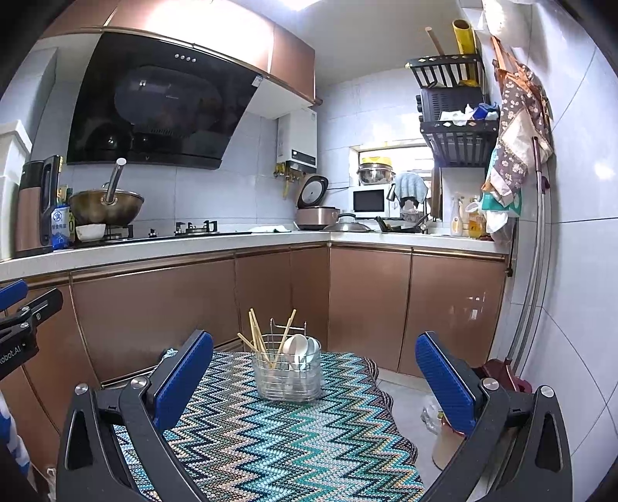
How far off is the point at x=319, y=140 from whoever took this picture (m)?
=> The distance from the camera to the point at x=319, y=140 is 1.848 m.
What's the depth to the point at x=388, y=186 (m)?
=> Looking through the camera, the point at x=388, y=186 is about 1.534 m away.
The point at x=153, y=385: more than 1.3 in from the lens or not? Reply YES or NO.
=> YES
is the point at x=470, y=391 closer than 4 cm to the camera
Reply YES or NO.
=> NO
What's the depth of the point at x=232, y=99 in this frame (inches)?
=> Measured from the camera, the point at x=232, y=99 is 36.2 in away.
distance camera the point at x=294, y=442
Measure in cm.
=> The point at x=294, y=442 appears at a camera distance of 33.3 cm.
